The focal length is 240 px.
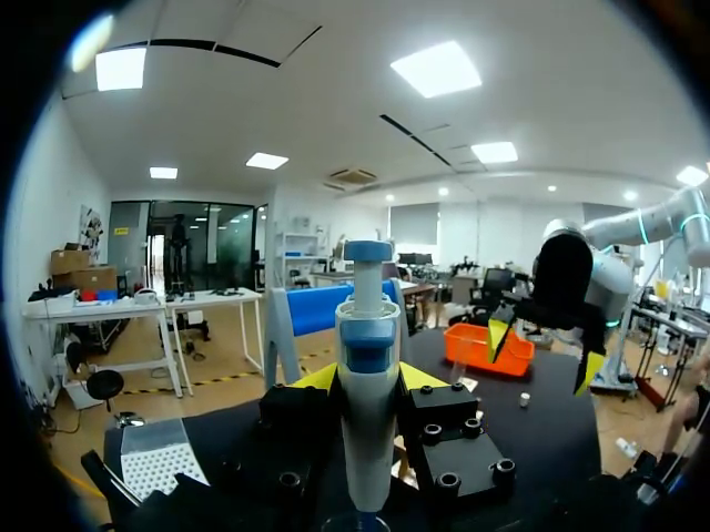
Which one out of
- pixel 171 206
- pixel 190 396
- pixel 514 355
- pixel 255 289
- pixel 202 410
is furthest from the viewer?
pixel 255 289

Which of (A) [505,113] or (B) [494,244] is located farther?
(B) [494,244]

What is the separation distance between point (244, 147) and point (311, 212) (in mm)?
2447

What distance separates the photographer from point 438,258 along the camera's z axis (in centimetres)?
562.8

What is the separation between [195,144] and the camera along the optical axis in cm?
227.6

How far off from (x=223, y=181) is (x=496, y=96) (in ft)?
16.323

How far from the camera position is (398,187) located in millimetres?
4619

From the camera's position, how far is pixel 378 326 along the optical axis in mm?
87

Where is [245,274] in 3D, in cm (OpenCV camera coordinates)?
(-304.7, -8.5, 538.9)

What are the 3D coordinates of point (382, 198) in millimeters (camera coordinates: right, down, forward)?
(380, -1957, 5627)

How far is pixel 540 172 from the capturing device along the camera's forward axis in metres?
2.724

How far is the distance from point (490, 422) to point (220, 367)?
7.454ft

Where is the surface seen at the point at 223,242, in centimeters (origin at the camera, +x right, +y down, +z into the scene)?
(-347.2, -86.3, 491.7)

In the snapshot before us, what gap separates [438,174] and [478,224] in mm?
1754

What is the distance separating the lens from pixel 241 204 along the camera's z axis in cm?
509.6

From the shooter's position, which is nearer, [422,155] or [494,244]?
[422,155]

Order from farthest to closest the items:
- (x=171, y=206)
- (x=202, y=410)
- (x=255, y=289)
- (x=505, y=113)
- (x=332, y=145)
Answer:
(x=255, y=289) > (x=171, y=206) > (x=332, y=145) > (x=505, y=113) > (x=202, y=410)

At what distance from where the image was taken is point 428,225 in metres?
5.726

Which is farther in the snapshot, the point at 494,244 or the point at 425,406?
the point at 494,244

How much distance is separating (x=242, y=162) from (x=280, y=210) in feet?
4.886

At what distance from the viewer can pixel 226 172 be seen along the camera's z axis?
11.720ft

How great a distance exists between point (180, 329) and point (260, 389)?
67.02 inches

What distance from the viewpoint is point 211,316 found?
3303 millimetres
